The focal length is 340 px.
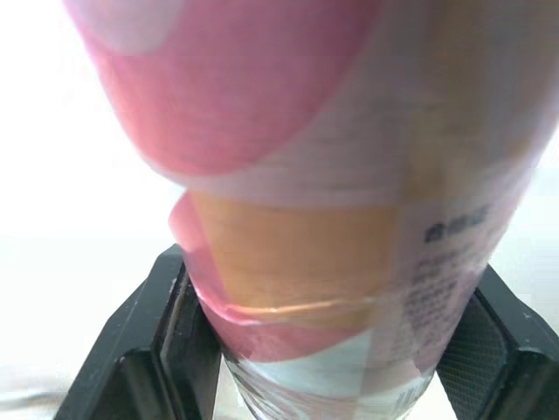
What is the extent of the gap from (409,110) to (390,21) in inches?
0.41

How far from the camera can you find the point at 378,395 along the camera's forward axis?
6.5cm

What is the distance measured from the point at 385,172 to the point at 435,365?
0.049m

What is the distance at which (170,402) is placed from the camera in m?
0.060

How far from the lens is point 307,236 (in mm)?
52

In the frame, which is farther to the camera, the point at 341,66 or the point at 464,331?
the point at 464,331

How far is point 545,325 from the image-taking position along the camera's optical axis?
2.40 inches

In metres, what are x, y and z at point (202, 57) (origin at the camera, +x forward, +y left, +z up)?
(0.042, 0.010, 0.019)

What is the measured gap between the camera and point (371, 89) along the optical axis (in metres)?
0.041

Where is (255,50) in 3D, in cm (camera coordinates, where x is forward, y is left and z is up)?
(4.0, 0.3, 1.9)

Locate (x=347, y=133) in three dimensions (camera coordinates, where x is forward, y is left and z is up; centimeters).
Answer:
(4.3, -0.8, 1.0)

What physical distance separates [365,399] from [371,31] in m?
0.062

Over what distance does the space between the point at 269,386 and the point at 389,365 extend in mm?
23

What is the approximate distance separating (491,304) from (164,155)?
2.54 inches

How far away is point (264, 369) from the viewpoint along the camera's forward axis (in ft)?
0.206

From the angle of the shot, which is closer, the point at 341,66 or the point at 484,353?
the point at 341,66

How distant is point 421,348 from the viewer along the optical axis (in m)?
0.062

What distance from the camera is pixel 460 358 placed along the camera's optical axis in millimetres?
68

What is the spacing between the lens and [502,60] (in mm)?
42

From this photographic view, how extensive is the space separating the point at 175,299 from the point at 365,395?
40 mm

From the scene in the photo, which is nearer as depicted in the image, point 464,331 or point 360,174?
point 360,174
